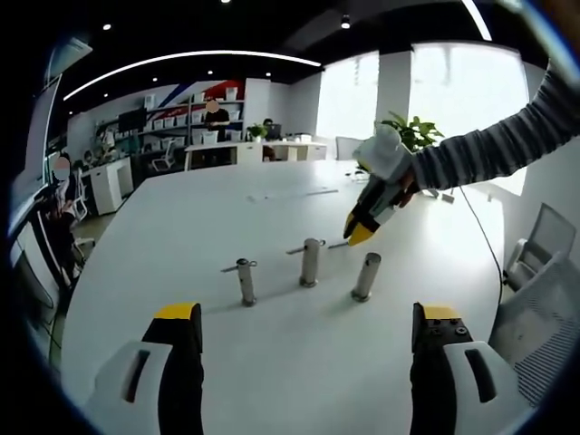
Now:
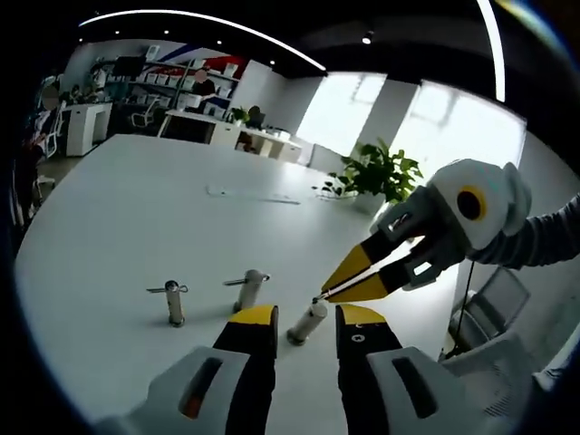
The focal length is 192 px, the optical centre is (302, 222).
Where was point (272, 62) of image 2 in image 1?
[268, 74]
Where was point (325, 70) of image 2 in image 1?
[321, 65]
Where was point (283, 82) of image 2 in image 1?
[286, 89]
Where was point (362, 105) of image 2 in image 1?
[367, 87]
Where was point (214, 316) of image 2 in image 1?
[282, 291]
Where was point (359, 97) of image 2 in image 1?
[361, 80]
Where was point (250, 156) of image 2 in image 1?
[279, 163]
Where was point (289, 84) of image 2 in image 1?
[293, 89]
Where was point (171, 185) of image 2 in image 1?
[217, 202]
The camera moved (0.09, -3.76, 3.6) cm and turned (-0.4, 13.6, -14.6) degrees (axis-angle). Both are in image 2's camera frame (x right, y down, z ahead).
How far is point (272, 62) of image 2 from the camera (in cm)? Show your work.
Same point in image 1: (268, 74)
Lens distortion: too large to triangulate
Depth by eye ≈ 396.4 cm
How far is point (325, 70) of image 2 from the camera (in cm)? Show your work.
Same point in image 1: (321, 65)
Lens distortion: too large to triangulate
Depth by eye ≈ 351.1 cm
